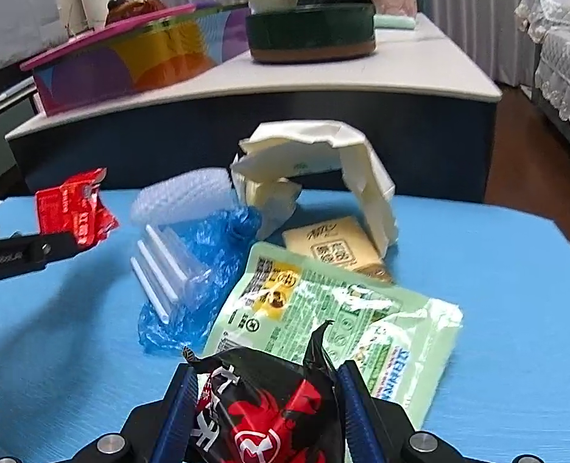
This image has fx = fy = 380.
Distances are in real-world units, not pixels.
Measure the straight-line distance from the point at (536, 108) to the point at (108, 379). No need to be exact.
1961 mm

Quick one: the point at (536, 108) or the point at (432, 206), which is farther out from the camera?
the point at (536, 108)

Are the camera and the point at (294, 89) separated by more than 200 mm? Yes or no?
yes

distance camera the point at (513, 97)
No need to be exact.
1586 mm

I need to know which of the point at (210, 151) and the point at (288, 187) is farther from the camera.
the point at (210, 151)

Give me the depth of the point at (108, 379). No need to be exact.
201 mm

